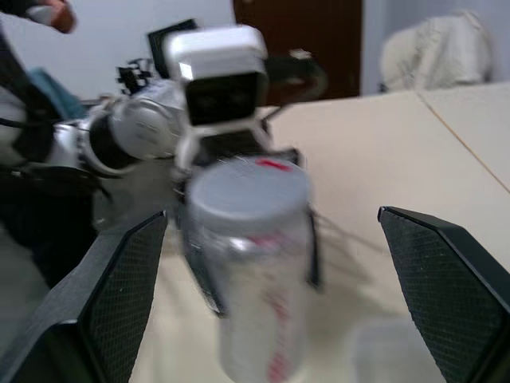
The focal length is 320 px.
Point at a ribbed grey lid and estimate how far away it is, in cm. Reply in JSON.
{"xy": [250, 195], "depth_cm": 11.7}
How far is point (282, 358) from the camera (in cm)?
14.6
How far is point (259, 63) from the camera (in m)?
0.15
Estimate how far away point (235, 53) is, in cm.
14.6
